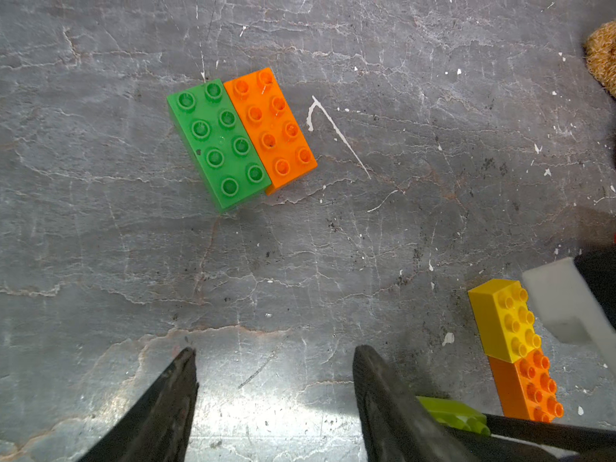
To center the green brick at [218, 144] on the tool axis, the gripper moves 3 centimeters left and 6 centimeters up.
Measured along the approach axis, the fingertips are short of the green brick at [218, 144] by 8 centimeters.
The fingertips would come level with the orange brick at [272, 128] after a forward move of 10 centimeters.
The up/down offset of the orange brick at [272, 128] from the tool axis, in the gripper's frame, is 6 centimeters up.
